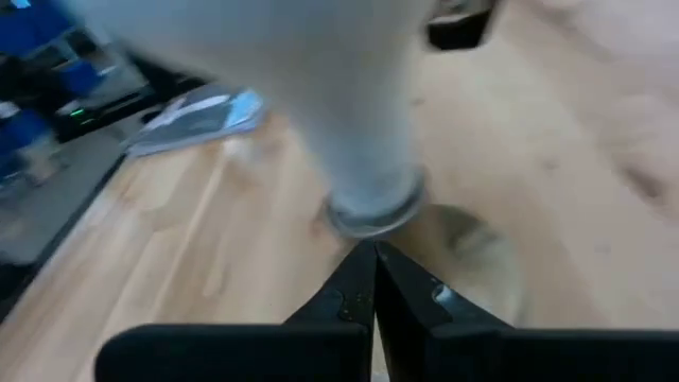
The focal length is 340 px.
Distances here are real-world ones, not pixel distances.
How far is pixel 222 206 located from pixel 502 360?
0.279m

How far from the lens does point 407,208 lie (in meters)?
0.202

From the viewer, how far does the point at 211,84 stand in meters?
0.520

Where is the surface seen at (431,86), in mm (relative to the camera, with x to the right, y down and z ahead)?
(78, -90, 301)

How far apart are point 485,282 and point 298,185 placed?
0.514 ft

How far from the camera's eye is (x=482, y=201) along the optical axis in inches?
7.57

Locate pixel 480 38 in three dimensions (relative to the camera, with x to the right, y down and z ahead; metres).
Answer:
(0.079, -0.086, 0.195)

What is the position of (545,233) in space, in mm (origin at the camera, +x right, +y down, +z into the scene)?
(97, 21, 164)

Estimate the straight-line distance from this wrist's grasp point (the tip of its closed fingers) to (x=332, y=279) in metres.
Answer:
0.035

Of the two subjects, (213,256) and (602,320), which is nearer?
(602,320)

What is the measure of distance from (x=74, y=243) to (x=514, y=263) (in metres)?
0.393

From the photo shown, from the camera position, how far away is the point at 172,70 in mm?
542

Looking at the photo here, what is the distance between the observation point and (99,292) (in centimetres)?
26.9

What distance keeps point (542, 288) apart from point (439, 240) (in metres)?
0.053

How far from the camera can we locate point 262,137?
35.1 cm

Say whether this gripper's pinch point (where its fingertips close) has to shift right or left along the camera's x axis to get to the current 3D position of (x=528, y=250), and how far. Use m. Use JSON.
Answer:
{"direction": "right", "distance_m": 0.077}

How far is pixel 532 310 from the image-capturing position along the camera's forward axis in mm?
141

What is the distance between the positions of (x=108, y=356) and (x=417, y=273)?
2.42 inches

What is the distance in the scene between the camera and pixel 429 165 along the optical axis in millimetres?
231

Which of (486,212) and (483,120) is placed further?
(483,120)

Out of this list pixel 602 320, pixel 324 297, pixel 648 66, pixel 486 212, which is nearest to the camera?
pixel 324 297

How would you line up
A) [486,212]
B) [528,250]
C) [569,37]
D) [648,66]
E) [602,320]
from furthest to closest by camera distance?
[569,37]
[648,66]
[486,212]
[528,250]
[602,320]

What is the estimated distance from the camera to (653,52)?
22.7 centimetres

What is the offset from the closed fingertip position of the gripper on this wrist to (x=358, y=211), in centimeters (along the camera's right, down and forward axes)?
(-0.1, -0.6, 9.3)

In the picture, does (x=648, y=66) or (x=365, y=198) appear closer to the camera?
(x=365, y=198)

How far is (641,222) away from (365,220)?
0.129m

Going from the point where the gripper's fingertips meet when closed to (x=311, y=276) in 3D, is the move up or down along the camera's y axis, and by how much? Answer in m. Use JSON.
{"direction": "down", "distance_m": 0.031}
